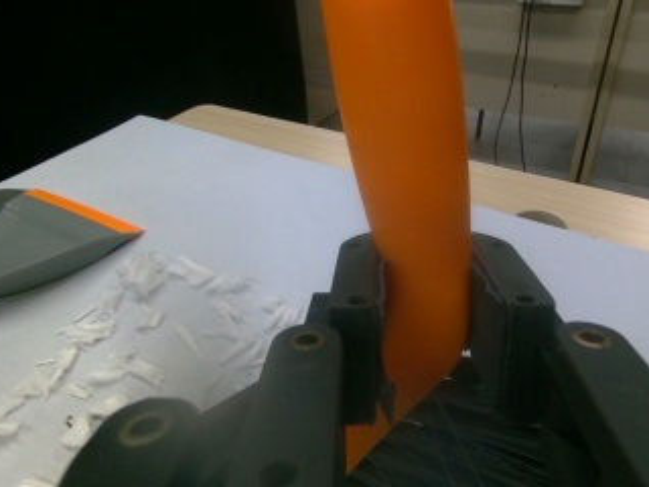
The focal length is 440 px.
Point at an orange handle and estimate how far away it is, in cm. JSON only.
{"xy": [390, 35], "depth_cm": 7.5}
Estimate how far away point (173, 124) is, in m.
0.57
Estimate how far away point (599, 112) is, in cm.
133.6
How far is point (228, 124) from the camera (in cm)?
60.2
